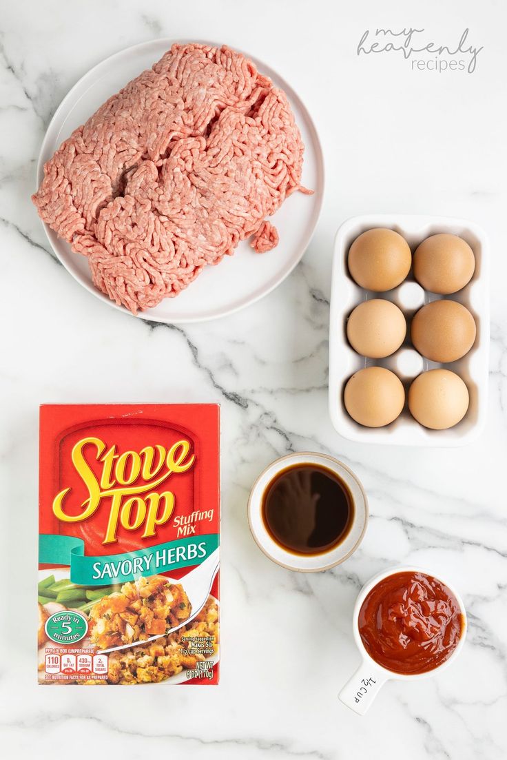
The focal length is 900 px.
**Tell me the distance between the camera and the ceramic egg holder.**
626 millimetres

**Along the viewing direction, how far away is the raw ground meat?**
610 millimetres

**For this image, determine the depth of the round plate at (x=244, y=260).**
666 millimetres

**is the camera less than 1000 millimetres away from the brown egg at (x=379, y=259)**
yep

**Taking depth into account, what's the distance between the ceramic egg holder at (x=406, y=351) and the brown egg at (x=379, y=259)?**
68 millimetres

